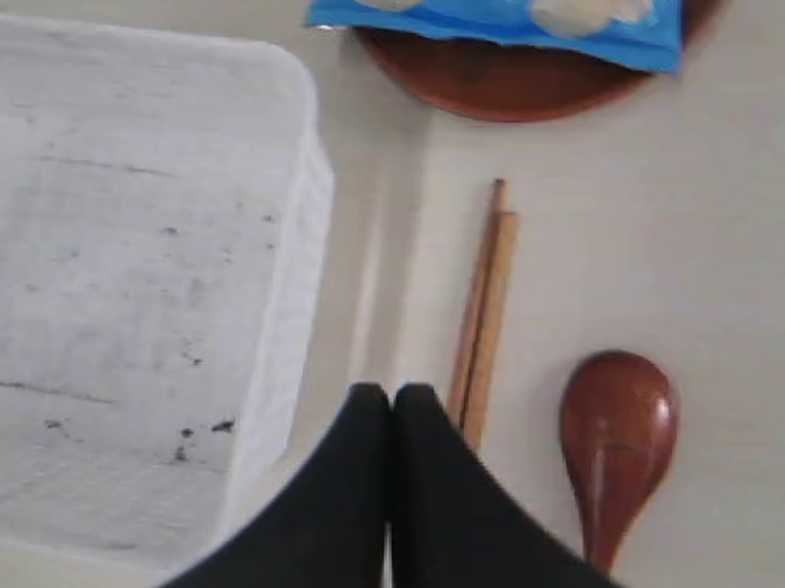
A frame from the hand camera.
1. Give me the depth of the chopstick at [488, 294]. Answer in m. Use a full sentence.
The range from the camera to the chopstick at [488, 294] is 0.285 m.
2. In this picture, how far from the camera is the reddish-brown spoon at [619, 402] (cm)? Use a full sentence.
The z-distance from the camera to the reddish-brown spoon at [619, 402] is 26.3 cm.
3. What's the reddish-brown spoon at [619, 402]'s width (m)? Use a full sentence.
Width-wise, the reddish-brown spoon at [619, 402] comes in at 0.034 m.
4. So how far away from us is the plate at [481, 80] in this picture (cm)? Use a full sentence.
The camera sees the plate at [481, 80] at a depth of 28.9 cm.
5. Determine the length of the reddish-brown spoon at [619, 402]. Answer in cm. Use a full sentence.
Measured along its longest side, the reddish-brown spoon at [619, 402] is about 6.5 cm.
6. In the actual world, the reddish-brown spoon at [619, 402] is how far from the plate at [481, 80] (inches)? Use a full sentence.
The Euclidean distance from the reddish-brown spoon at [619, 402] to the plate at [481, 80] measures 4.9 in.
